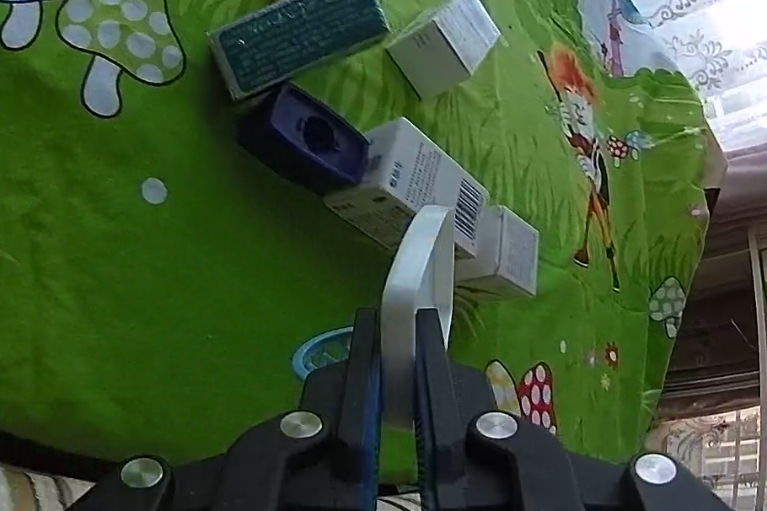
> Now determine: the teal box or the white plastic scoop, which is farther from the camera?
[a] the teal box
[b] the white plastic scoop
a
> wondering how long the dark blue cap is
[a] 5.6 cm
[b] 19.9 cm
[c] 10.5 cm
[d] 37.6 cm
a
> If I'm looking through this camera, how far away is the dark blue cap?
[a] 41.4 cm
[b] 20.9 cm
b
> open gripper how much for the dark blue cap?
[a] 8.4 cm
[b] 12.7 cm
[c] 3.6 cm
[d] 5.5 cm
c
